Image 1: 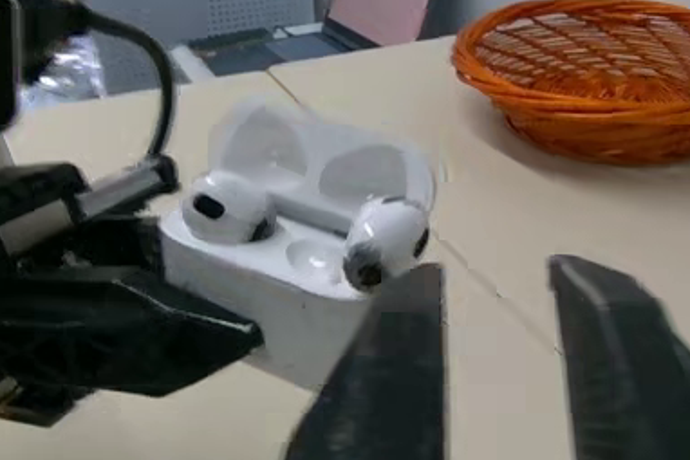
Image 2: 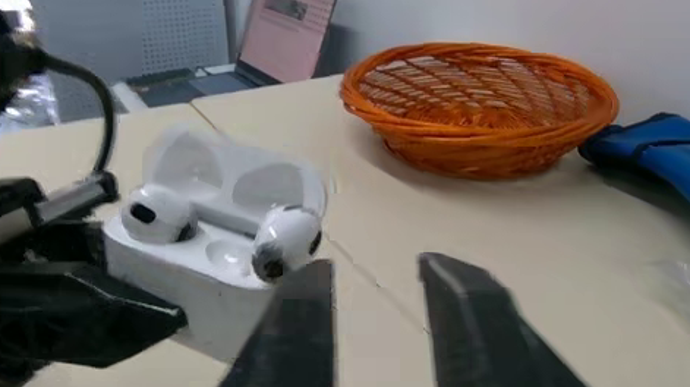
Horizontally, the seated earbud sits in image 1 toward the left.
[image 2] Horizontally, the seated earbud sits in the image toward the left.
